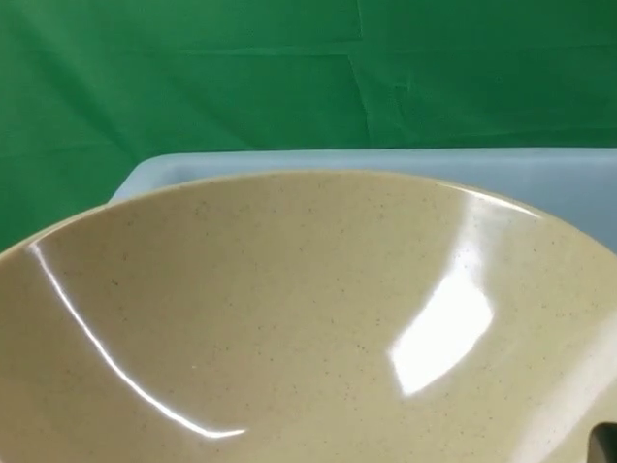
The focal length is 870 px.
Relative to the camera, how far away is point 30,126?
0.649m

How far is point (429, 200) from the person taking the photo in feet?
1.129

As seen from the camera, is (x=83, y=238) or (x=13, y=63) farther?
(x=13, y=63)

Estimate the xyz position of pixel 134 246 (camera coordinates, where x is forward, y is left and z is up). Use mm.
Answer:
(332, 64, -6)

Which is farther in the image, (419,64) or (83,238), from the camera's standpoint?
(419,64)

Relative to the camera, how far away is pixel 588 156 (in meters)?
0.589

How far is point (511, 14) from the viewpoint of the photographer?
0.599 meters

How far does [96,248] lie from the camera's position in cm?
32.4

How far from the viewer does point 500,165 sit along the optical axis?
593 mm

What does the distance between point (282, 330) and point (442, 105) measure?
0.329 metres

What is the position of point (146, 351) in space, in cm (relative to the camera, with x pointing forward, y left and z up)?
(32.3, 5.9, -4.4)

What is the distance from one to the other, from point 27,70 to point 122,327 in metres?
0.368

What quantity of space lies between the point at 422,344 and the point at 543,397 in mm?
58

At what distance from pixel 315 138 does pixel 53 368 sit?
0.373 metres

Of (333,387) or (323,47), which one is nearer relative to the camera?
(333,387)

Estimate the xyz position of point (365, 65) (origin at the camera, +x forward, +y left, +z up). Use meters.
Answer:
(0.618, -0.040, 0.116)

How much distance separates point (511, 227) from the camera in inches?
12.77

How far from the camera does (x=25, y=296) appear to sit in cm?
29.9

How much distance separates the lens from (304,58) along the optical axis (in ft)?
2.032

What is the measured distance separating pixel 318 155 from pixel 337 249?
0.919ft

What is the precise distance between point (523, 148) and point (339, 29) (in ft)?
0.504
